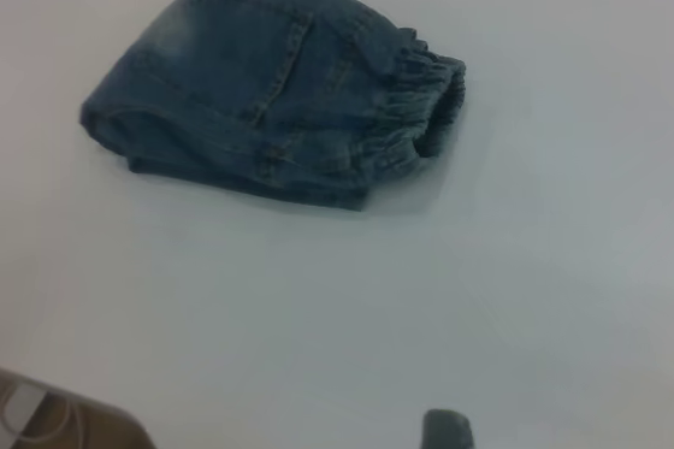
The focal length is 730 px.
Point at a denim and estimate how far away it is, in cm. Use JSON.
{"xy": [268, 86], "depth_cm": 59.4}
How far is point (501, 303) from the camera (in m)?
0.50
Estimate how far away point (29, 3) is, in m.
0.73
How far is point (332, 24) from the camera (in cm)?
60.4
